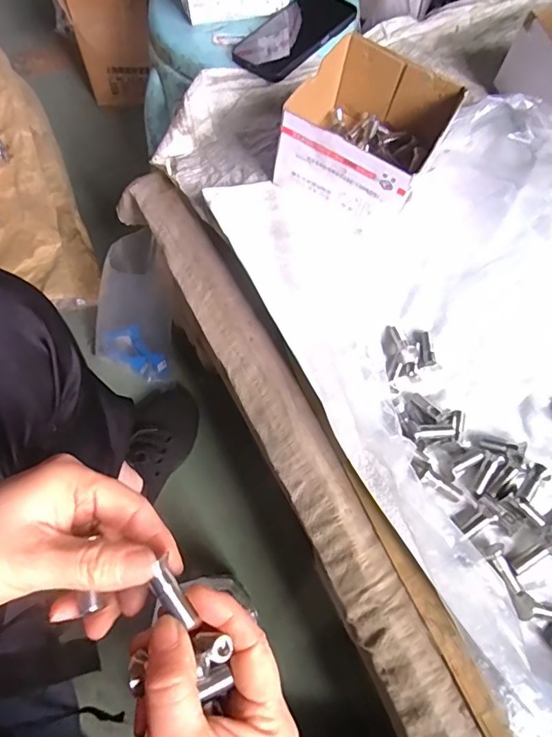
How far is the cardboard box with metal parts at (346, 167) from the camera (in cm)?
47.5
